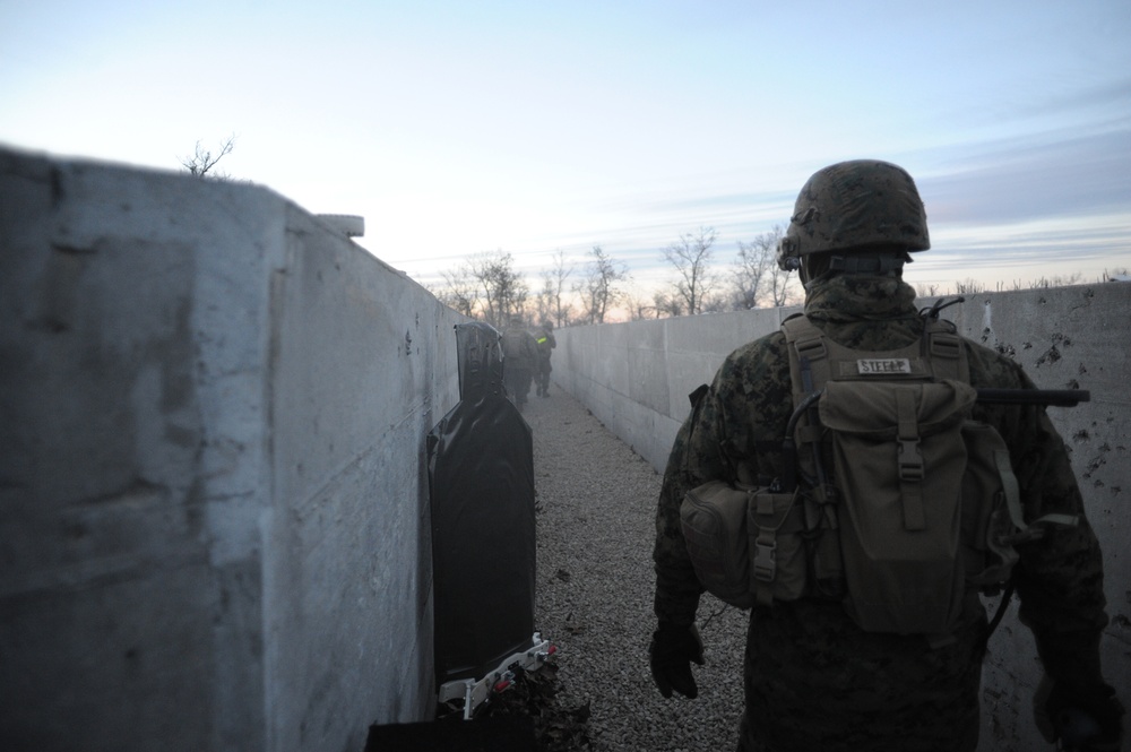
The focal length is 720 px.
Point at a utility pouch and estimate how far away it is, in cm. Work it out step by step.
Location: (745, 543)
Endpoints: (689, 491), (803, 594)
Span in the image = sqrt((803 - 689)**2 + (594 - 491)**2) = 154 px
Real span ~ 25.9 cm
Depth = focal length * real span / span in the image = 720 * 25.9 / 154 = 121.1 cm
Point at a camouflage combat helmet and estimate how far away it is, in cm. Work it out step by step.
Location: (855, 213)
Endpoints: (786, 231), (920, 198)
Span in the image = sqrt((920 - 786)**2 + (231 - 198)**2) = 138 px
Real span ~ 25.1 cm
Depth = focal length * real span / span in the image = 720 * 25.1 / 138 = 131.0 cm
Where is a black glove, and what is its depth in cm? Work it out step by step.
Location: (675, 658)
Endpoints: (673, 624), (676, 691)
Span in the image = sqrt((676 - 673)**2 + (691 - 624)**2) = 67 px
Real span ~ 13.2 cm
Depth = focal length * real span / span in the image = 720 * 13.2 / 67 = 141.9 cm
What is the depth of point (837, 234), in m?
1.303
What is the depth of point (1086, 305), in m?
1.447
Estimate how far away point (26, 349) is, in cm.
68.9
